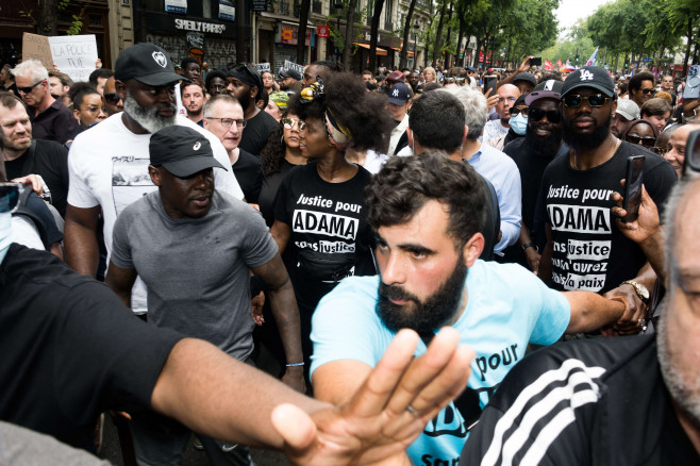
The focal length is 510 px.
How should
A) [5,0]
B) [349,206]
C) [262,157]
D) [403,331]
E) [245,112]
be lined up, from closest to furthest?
[403,331], [349,206], [262,157], [245,112], [5,0]

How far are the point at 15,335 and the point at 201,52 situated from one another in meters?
18.8

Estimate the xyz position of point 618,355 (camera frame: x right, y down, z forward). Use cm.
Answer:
(66, 30, 125)

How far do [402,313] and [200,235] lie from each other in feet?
4.38

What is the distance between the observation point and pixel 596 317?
2283 millimetres

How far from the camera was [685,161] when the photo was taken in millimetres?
1133

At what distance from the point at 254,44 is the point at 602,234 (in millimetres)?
29587

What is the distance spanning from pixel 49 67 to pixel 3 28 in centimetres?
1128

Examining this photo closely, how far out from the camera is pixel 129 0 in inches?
886

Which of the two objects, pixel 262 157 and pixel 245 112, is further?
pixel 245 112

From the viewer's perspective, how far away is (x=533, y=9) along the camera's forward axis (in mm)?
66688

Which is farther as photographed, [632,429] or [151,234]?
[151,234]

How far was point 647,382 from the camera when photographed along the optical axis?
1.13m

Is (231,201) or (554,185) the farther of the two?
(554,185)

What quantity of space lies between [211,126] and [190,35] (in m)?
24.0

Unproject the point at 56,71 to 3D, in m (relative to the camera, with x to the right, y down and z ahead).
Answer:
(-4.88, -2.68, 8.55)

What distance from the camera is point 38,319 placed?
4.44 feet

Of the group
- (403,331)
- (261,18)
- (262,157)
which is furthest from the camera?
(261,18)

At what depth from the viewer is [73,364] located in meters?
1.34

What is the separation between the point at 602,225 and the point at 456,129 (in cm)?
110

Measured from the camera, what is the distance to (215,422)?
47.9 inches

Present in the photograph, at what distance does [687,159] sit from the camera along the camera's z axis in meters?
1.11

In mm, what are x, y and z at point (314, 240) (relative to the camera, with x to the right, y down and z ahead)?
(-232, 52, 3350)
